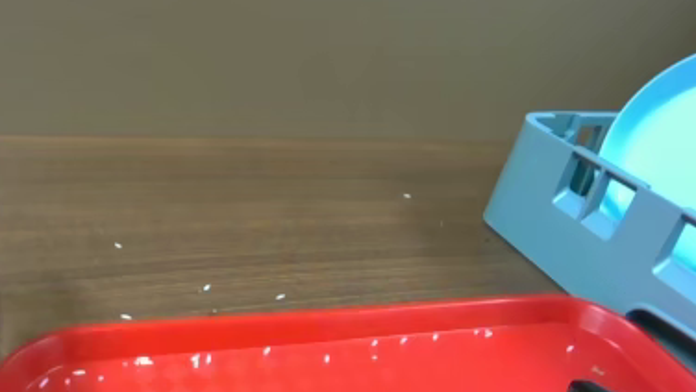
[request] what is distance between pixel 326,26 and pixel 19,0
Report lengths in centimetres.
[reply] 29.1 centimetres
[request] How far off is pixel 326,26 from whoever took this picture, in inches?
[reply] 24.2 inches
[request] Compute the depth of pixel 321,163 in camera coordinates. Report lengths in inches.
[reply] 24.2 inches
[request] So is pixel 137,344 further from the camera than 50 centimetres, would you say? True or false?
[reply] false
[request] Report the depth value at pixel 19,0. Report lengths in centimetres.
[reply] 49.3 centimetres
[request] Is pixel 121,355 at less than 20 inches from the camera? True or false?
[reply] true
